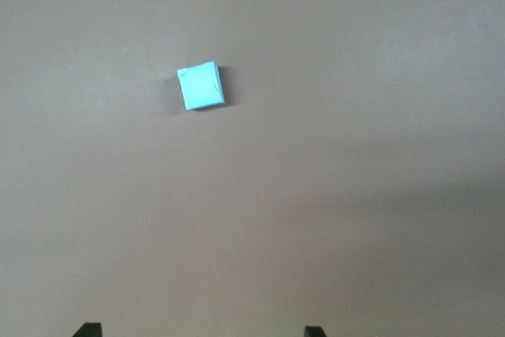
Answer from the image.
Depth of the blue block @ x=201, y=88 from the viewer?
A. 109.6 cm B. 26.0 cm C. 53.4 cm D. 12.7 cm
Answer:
C
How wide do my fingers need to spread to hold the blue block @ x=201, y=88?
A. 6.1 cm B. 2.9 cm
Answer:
A
